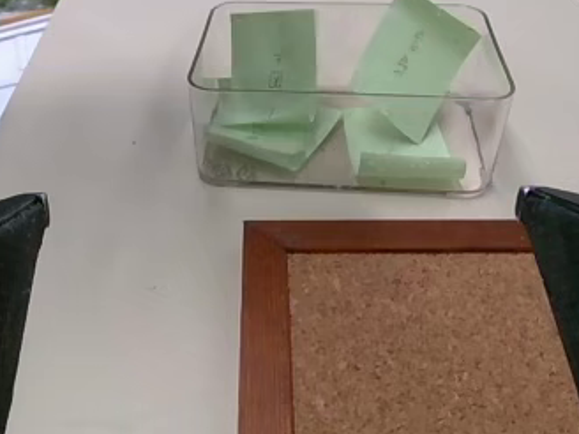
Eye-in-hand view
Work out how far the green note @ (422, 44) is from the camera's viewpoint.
36.2 cm
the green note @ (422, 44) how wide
4.6 cm
